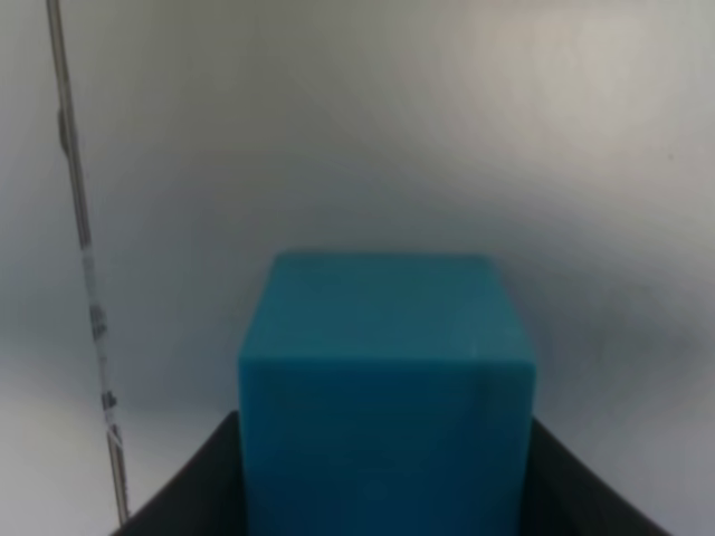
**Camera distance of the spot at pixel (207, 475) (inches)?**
approx. 3.8in

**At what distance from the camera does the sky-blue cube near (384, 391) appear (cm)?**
approx. 9.5cm

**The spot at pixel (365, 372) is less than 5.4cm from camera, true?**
no

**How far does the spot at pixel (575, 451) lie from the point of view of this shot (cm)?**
approx. 14.6cm

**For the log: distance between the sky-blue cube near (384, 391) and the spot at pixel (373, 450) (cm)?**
approx. 0.9cm

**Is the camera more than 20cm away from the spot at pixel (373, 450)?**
no

